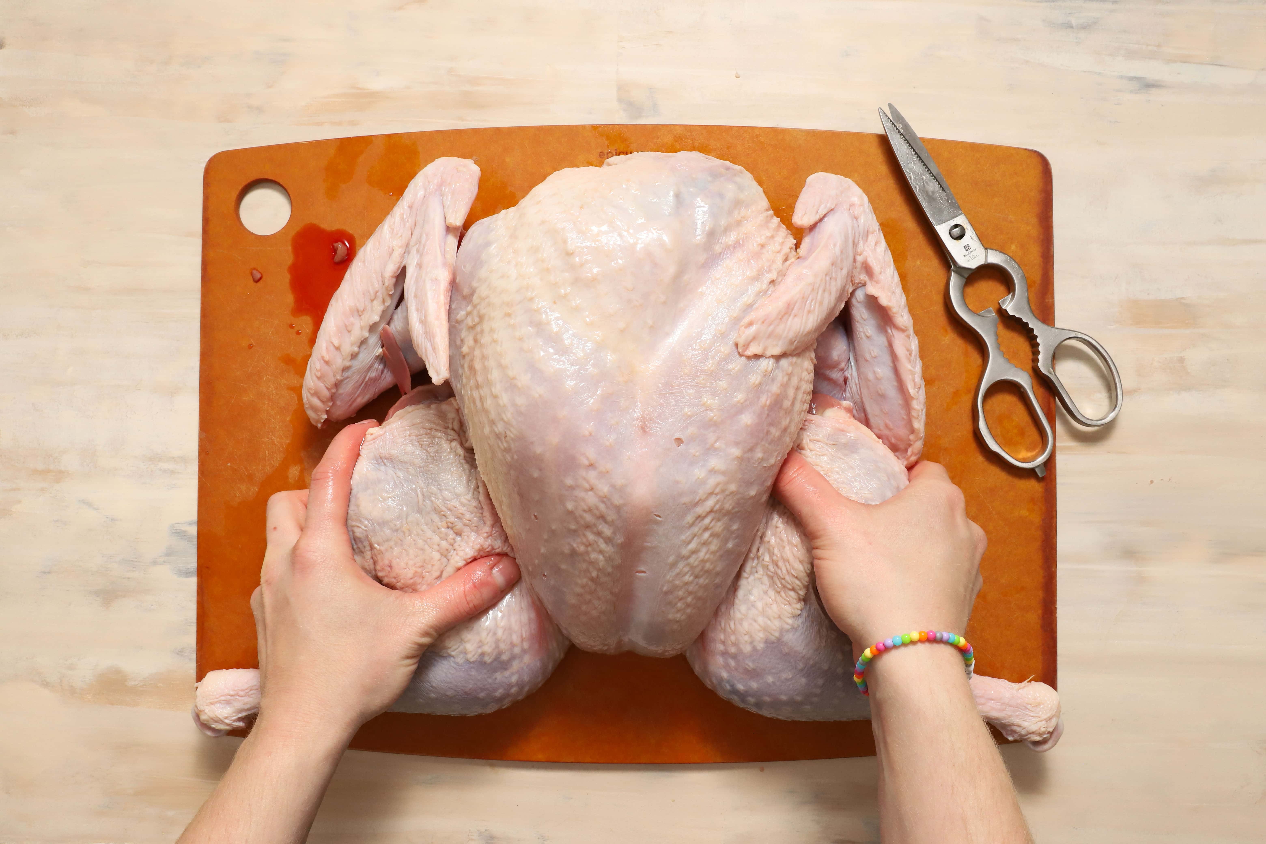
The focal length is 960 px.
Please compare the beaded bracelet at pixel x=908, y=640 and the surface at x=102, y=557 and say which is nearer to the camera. The beaded bracelet at pixel x=908, y=640
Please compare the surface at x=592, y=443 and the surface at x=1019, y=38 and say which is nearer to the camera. The surface at x=592, y=443
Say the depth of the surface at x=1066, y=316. 57.6 cm
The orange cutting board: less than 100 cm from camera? Yep
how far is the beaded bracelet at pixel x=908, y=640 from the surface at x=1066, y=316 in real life 24.9 cm
